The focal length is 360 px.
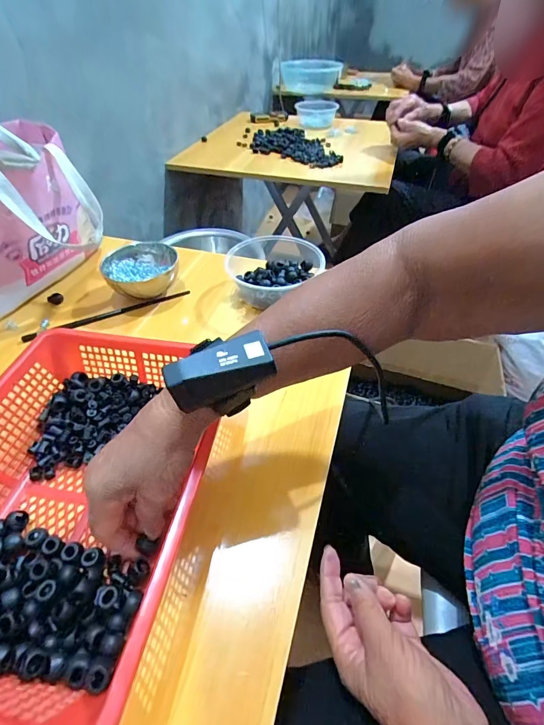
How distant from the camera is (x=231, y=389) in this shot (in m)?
0.243

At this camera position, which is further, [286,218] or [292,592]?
[286,218]

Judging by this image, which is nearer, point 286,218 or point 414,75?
point 286,218

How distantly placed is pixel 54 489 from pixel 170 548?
0.556 feet

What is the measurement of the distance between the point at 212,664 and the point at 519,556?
231 mm

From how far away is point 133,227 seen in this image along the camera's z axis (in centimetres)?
94.2

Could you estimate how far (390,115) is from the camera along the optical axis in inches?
41.13

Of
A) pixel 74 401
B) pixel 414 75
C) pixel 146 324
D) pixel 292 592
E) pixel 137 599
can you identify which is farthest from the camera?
pixel 414 75

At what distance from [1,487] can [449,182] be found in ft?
3.775

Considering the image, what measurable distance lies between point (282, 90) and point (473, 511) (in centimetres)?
168.3

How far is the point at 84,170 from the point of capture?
31.07 inches

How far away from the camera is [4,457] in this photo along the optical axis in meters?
0.346

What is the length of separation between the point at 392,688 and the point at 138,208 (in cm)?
101.4

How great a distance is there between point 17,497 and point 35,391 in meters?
0.105

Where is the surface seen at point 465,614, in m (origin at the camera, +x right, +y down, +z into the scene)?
(0.198, 0.257, 0.371)

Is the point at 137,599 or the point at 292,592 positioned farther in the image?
the point at 292,592

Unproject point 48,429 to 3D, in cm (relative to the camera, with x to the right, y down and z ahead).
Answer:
(-23.0, 6.9, 37.3)

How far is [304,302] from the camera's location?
0.275m

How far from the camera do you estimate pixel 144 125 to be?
85.2cm

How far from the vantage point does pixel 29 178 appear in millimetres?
448

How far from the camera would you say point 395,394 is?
981mm

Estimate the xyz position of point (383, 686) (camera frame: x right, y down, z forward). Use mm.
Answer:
(74, 214, 239)

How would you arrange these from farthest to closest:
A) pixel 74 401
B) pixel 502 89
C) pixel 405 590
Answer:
pixel 502 89 > pixel 405 590 > pixel 74 401
